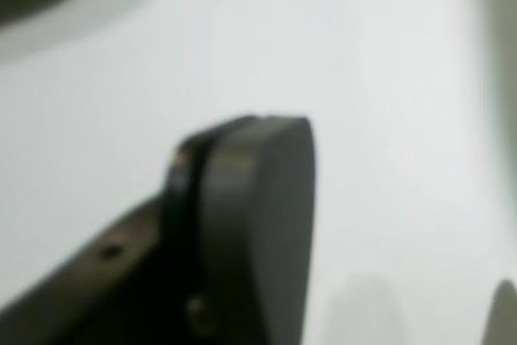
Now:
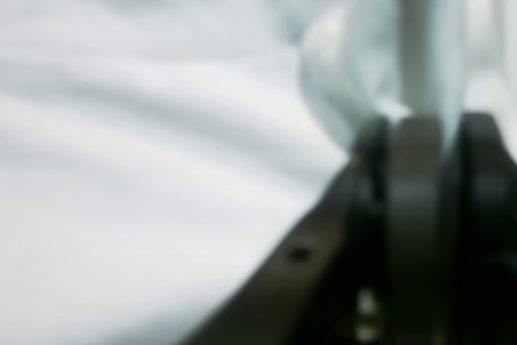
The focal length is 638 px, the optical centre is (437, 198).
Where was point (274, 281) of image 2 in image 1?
on the gripper
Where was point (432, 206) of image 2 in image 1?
moved
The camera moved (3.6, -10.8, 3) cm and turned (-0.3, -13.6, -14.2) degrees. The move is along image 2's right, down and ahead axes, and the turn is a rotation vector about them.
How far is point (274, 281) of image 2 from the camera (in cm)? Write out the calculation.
In image 1: it moves with the camera, so can't triangulate
Estimated depth ≈ 7.9 cm
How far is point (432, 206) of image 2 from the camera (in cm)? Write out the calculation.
In image 1: it moved, so can't triangulate
Estimated depth ≈ 9.3 cm
